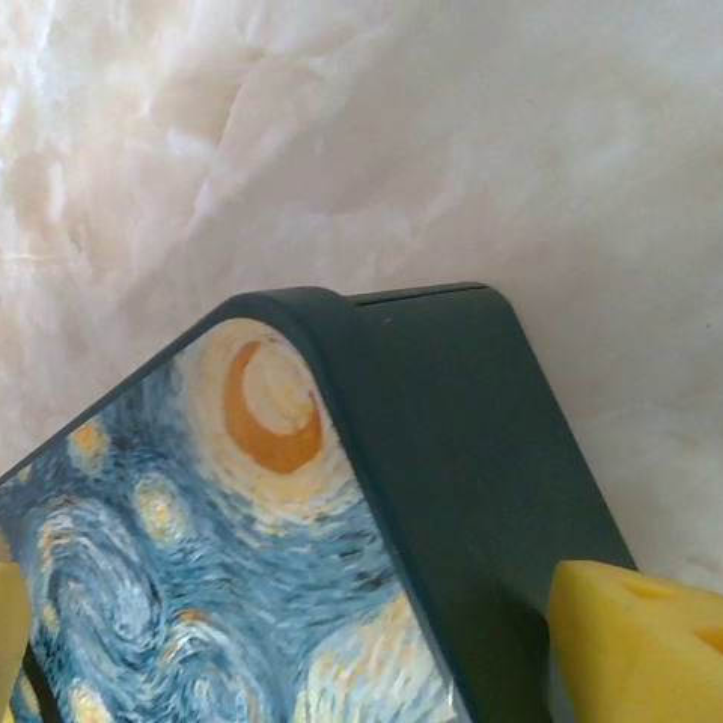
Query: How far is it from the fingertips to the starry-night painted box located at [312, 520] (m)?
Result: 0.016
